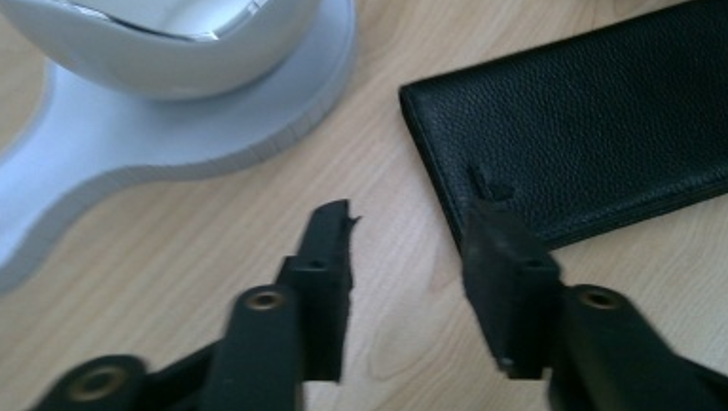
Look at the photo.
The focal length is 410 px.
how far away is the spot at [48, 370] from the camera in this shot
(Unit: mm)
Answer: 173 mm.
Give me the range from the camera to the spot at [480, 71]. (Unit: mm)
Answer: 198 mm.
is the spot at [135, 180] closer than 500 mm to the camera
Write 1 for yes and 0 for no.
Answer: 1
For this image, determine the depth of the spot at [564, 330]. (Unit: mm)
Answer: 71 mm.
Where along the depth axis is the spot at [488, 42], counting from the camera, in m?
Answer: 0.222 m.
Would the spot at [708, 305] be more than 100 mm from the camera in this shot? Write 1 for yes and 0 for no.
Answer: 1
